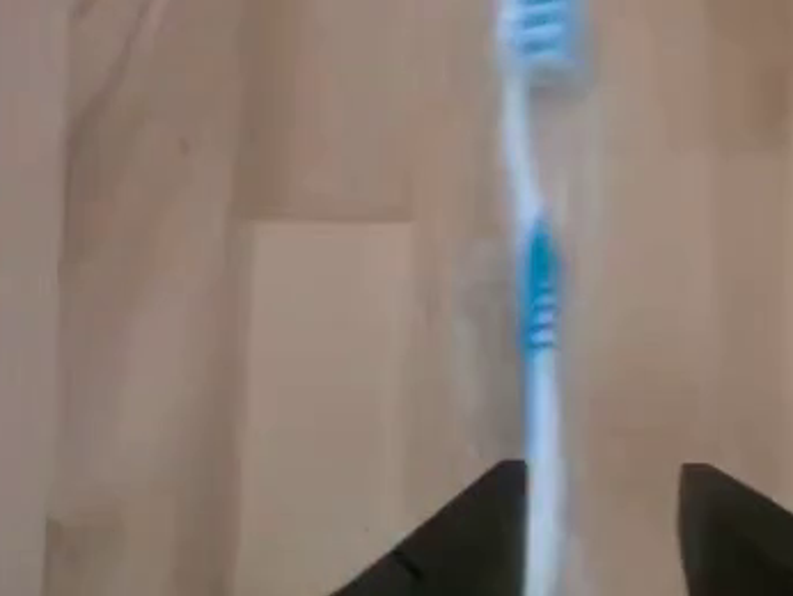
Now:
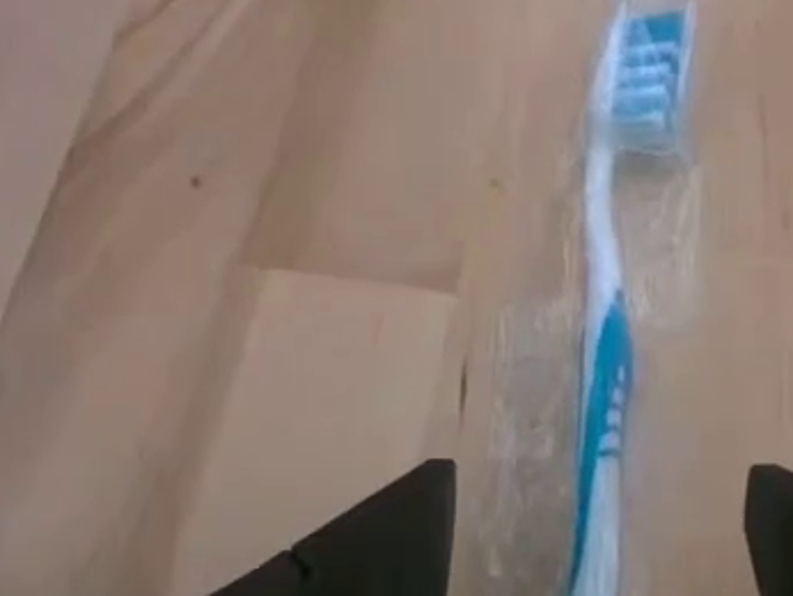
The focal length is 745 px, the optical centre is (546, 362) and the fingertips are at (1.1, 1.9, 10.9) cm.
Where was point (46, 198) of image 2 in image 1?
[62, 186]
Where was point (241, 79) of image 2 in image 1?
[196, 40]
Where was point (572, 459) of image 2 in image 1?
[515, 362]
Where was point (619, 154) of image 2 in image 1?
[529, 90]
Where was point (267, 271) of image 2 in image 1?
[257, 224]
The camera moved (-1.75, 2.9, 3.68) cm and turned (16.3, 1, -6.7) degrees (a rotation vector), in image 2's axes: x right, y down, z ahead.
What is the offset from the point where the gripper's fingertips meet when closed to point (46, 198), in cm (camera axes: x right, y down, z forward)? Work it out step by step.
In image 1: (62, 186)
Lens distortion: small
Without the rotation = (62, 186) rotated by (-16.3, -1, 6.7) degrees = (72, 346)
Shift in y = 346 - 198 = 148 px
Pixels from centre = 346 - 362 = -16 px
Depth = (focal length * move down - pixels from centre * move ahead) / shift = (745 * 2.9 - (-16) * 3.68) / 148 = (2160.5 - (-58.88)) / 148 = 2219.38 / 148 = 15.0 cm
Right of the camera = (x - centre x) * depth / focal length = (46 - 546) * 15.0 / 745 = -10.1 cm
Down from the camera = (y - centre y) * depth / focal length = (198 - 362) * 15.0 / 745 = -3.3 cm
From the fingertips = (right, down, depth) - fingertips = (-10.1, -3.3, 15.0) - (1.1, 1.9, 10.9) = (-11.2, -5.2, 4.1) cm
If I closed now, would that point be between the fingertips? no
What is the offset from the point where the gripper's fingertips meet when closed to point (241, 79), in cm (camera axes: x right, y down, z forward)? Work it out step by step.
In image 1: (196, 40)
Lens distortion: small
Without the rotation = (196, 40) rotated by (-16.3, -1, 6.7) degrees = (235, 232)
Shift in y = 232 - 79 = 153 px
Pixels from centre = 232 - 362 = -130 px
Depth = (focal length * move down - pixels from centre * move ahead) / shift = (745 * 2.9 - (-130) * 3.68) / 153 = (2160.5 - (-478.4)) / 153 = 2638.9 / 153 = 17.2 cm
Right of the camera = (x - centre x) * depth / focal length = (241 - 546) * 17.2 / 745 = -7.0 cm
Down from the camera = (y - centre y) * depth / focal length = (79 - 362) * 17.2 / 745 = -6.5 cm
From the fingertips = (right, down, depth) - fingertips = (-7.0, -6.5, 17.2) - (1.1, 1.9, 10.9) = (-8.1, -8.4, 6.3) cm
If I closed now, would that point be between the fingertips? no
